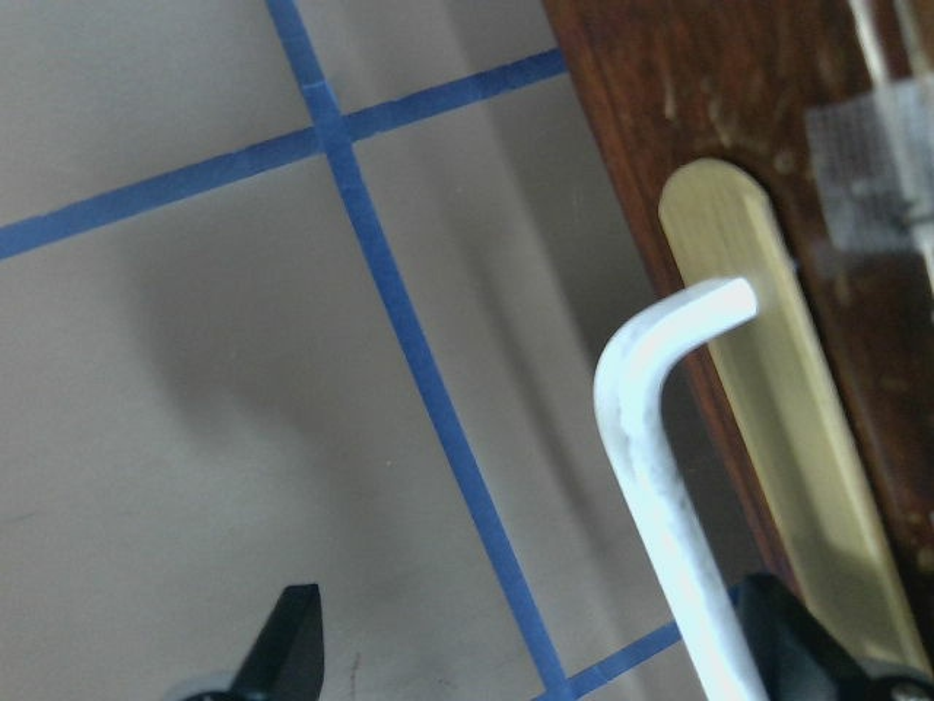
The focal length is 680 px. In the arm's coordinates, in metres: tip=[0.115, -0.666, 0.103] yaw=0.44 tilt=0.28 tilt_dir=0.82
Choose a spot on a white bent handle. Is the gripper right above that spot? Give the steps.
White bent handle: pixel (644, 351)
Spot straight below the gripper: (432, 499)
Error right in the image ≈ 0.016 m
Error up in the image ≈ 0.058 m
Image right, in the arm's axes = (cos(yaw), sin(yaw)) = (cos(0.44), sin(0.44)) = (0.905, 0.426)
Image up, in the arm's axes = (-sin(yaw), cos(yaw)) = (-0.426, 0.905)
Move = error right × image right + error up × image up = 0.016 × (0.905, 0.426) + 0.058 × (-0.426, 0.905) = (-0.010, 0.059) m
New position = tip + move = (0.115, -0.666) + (-0.010, 0.059) = (0.105, -0.607) m
Length of the move = √((-0.010)² + 0.059²) = 0.060 m
Lined up (within 0.02 m)? 0.060 ≥ 0.02, so no
